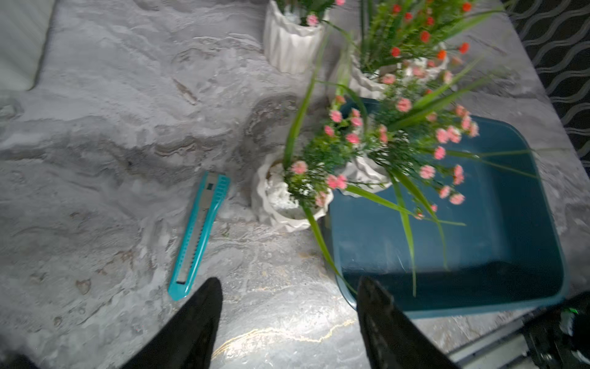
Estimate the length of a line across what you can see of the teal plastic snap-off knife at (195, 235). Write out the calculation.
Physical size ≈ 2.8 cm
Edge pixels: (185, 232), (207, 240)
Size in the image = √((207 − 185)² + (240 − 232)²) = 23 px
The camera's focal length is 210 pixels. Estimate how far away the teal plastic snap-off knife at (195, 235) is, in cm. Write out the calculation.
Depth = focal length × physical size / size in the image = 210 × 2.8 / 23 = 25.6 cm
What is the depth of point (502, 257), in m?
0.347
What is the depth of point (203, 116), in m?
0.296
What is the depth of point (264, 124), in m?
0.315
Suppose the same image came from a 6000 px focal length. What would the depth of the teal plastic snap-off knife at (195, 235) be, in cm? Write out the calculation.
Depth = focal length × physical size / size in the image = 6000 × 2.8 / 23 = 730.4 cm
